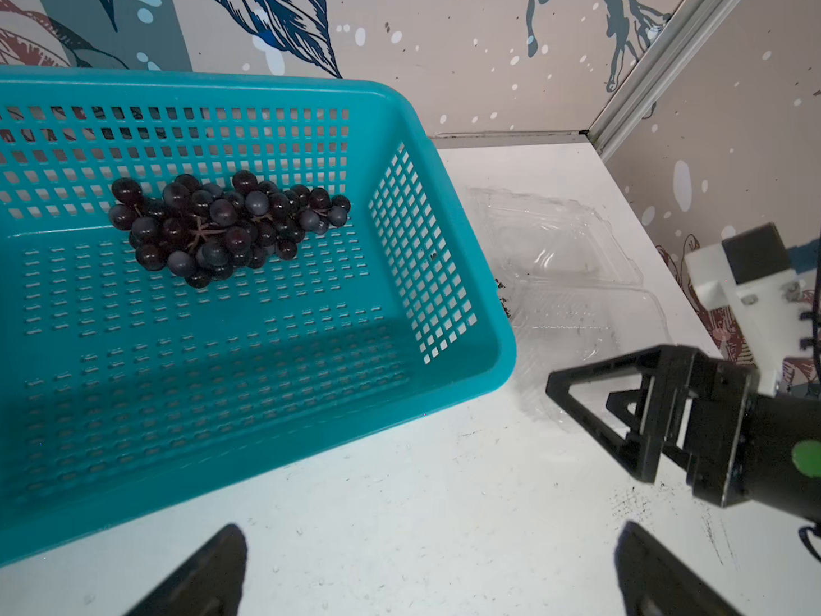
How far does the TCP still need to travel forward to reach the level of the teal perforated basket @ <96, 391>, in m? That'd be 0.152 m.
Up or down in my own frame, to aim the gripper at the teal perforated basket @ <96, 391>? It's down.
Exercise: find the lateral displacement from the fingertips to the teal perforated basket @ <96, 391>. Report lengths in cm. Roughly 23.0 cm to the left.
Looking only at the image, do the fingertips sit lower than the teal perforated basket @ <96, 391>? Yes.
